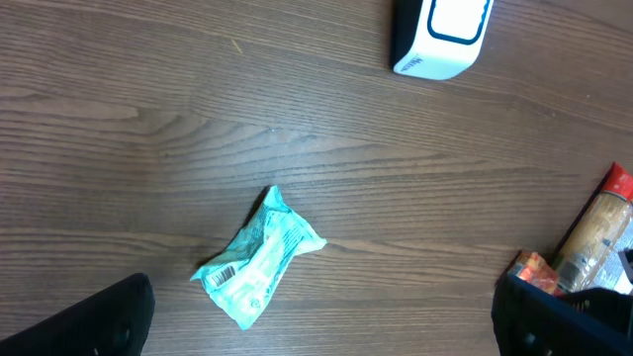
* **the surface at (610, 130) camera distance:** 21.1 inches
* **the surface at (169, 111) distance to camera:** 12.8 inches
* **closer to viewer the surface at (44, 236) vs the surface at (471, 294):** the surface at (44, 236)
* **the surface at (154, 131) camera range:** 12.6 inches
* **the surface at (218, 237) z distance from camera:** 13.4 inches
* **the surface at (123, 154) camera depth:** 12.3 inches
